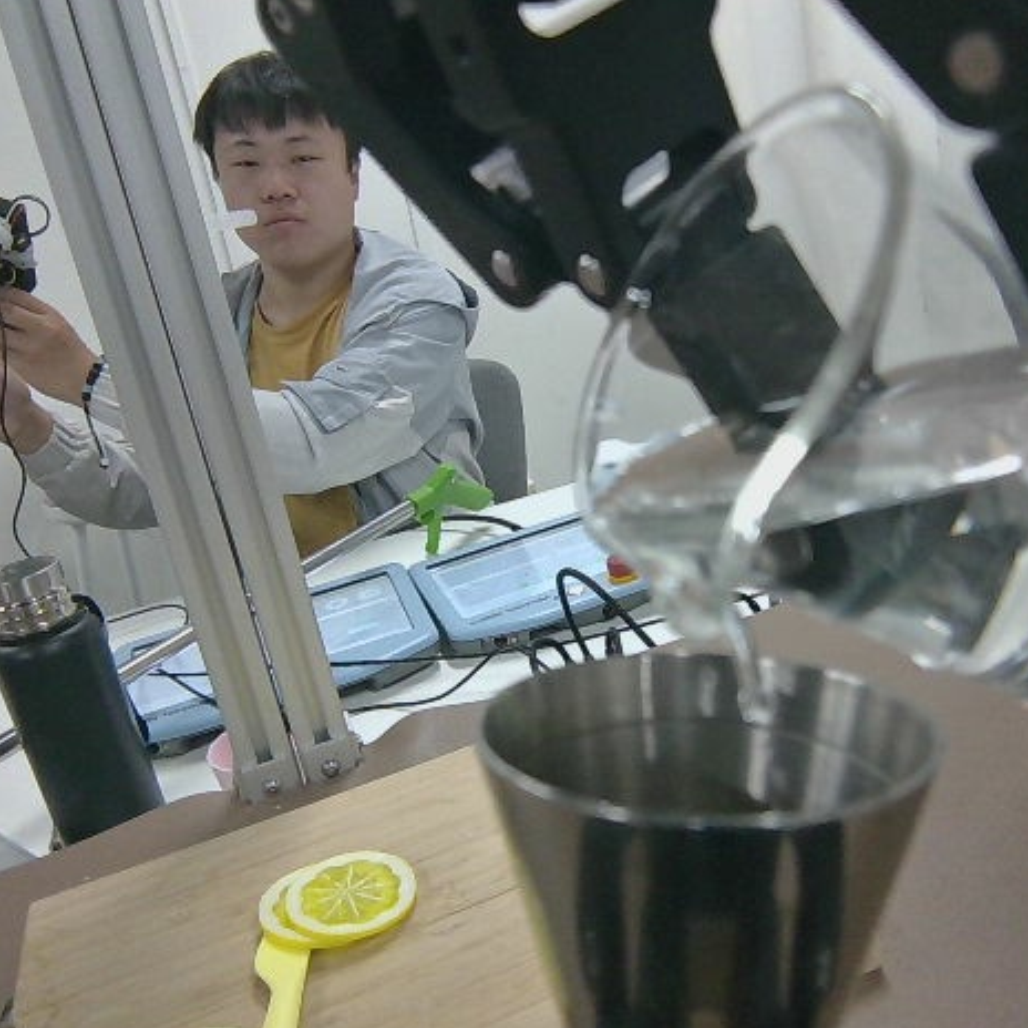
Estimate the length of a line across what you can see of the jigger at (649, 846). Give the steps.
Physical span ≈ 5.7 cm
Edge pixels: (510, 846), (905, 846)
Span in the image = 905 - 510 = 395 px
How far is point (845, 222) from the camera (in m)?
0.168
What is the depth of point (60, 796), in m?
0.695
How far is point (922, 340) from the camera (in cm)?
16.3
